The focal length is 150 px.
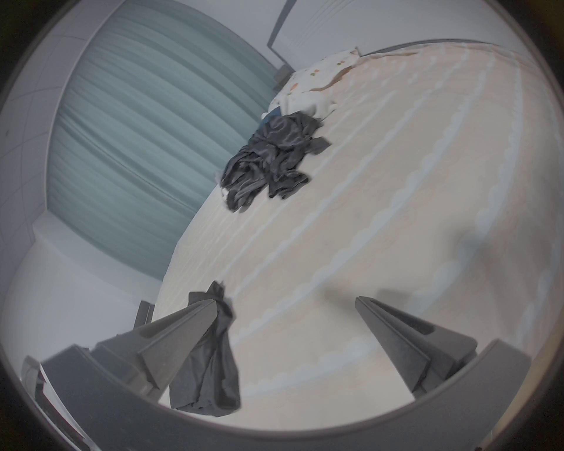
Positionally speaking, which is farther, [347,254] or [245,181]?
[245,181]

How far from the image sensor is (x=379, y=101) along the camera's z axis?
0.212 meters

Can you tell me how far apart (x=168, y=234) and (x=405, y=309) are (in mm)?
2260

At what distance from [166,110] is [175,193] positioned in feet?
2.849

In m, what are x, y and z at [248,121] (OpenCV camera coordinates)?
(-0.322, -1.017, 1.282)

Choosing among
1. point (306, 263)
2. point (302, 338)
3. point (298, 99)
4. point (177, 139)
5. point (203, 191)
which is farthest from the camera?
point (203, 191)

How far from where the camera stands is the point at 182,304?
1.428ft

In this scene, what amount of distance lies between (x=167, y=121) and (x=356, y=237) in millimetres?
1775

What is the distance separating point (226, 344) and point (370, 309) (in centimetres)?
22.5

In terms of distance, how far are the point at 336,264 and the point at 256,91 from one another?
166.5 cm

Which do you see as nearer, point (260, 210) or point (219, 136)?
point (260, 210)

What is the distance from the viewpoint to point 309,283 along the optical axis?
157 millimetres

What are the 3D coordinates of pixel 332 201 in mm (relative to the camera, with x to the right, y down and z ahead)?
(66, -32, 190)

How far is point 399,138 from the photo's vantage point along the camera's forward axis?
151mm

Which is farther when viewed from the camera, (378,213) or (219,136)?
(219,136)

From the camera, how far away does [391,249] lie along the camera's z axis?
0.370 ft

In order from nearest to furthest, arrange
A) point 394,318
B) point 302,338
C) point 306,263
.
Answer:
point 394,318 → point 302,338 → point 306,263

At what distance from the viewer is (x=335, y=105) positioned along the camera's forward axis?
332mm

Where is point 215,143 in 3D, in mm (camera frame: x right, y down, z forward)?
(-653, -814, 1312)

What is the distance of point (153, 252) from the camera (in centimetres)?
176.7

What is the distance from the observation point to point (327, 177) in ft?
0.728

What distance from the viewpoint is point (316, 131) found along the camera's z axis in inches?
13.20

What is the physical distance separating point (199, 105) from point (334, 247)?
1.664 m
